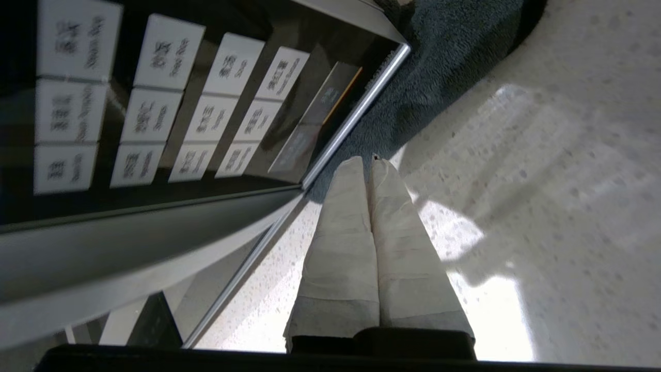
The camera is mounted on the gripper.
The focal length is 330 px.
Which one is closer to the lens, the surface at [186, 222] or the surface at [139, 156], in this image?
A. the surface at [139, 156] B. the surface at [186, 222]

A

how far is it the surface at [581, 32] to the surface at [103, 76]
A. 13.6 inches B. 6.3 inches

B

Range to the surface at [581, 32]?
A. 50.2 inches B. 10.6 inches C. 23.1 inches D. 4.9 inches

D

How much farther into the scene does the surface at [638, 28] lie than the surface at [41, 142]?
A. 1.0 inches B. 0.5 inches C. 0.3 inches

A

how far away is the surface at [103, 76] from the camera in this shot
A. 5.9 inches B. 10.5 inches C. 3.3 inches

C

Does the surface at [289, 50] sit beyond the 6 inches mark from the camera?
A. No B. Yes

A

